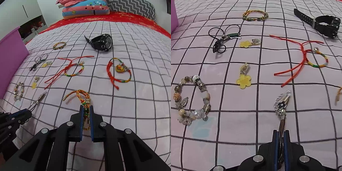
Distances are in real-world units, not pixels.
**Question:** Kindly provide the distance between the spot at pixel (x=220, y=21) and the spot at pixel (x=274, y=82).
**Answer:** Close to 21.3 centimeters.

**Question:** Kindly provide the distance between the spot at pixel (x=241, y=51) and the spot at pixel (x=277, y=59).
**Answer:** Close to 6.2 centimeters.

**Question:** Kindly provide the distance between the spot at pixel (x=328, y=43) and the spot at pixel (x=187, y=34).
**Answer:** Close to 31.4 centimeters.

